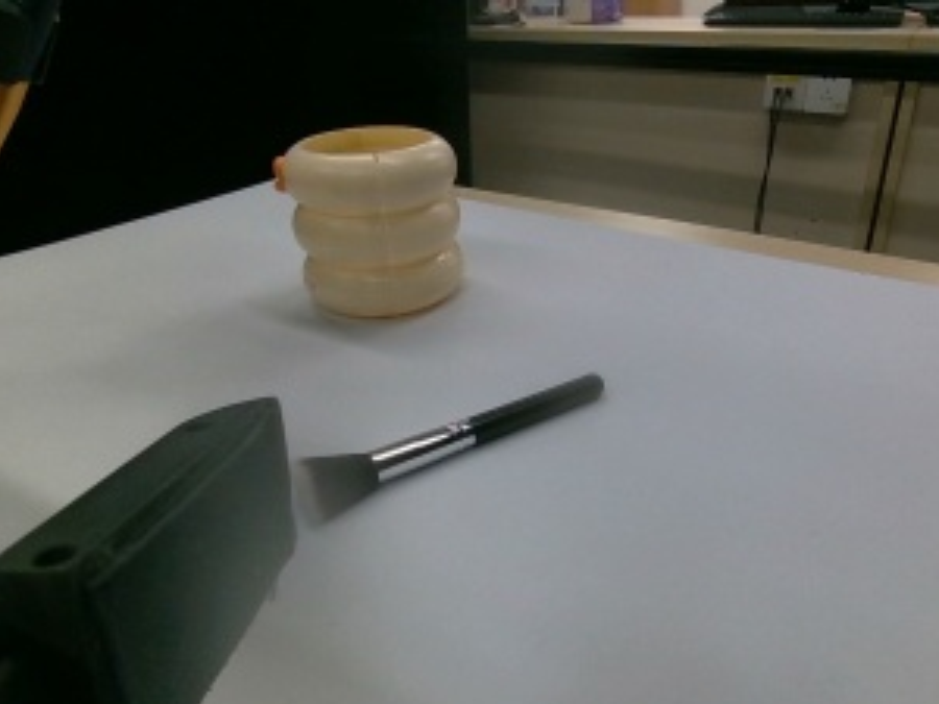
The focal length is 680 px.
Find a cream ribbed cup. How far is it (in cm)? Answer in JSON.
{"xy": [364, 176], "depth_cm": 37.0}
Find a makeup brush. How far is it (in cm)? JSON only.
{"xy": [345, 477], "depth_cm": 27.0}
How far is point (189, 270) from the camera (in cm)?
50.2
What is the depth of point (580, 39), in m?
1.41
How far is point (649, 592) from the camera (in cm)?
22.9
